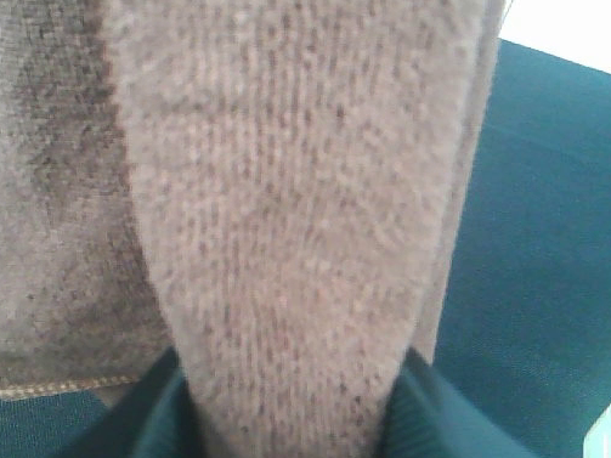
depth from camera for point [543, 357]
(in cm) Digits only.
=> 51.4
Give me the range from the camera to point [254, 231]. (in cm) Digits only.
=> 9.2
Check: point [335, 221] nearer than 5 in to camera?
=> yep
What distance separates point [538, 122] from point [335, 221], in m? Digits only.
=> 0.751
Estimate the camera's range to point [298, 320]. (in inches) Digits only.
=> 3.8
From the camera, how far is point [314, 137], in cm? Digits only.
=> 9.0
